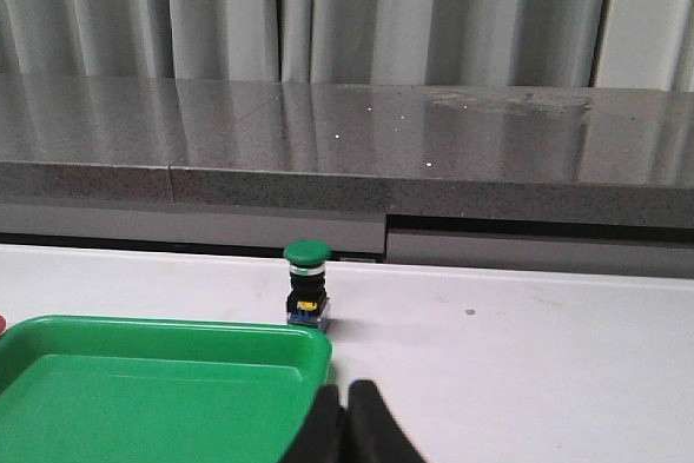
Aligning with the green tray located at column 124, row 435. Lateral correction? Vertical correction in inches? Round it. Translate 6 inches to the left and 6 inches down.
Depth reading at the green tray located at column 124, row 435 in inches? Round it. 15 inches.
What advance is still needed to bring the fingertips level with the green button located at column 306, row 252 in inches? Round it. About 13 inches.
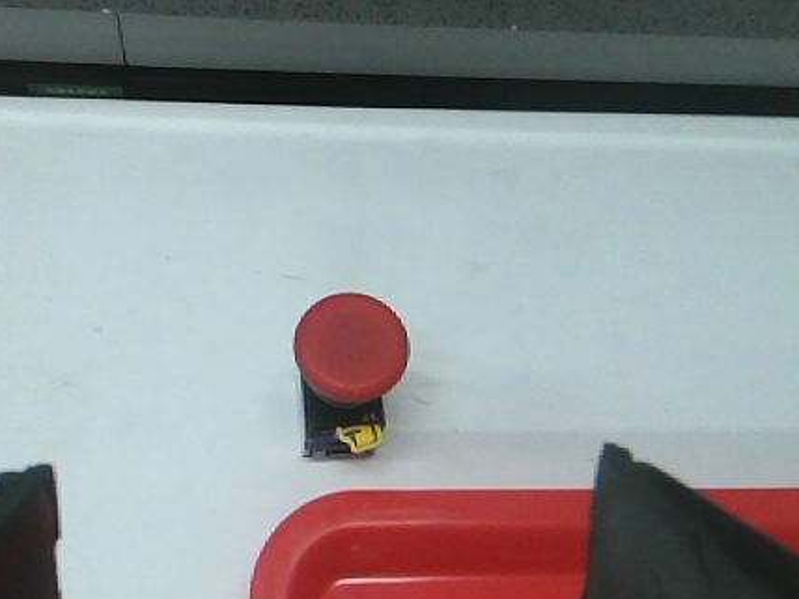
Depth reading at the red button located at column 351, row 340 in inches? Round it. 12 inches.
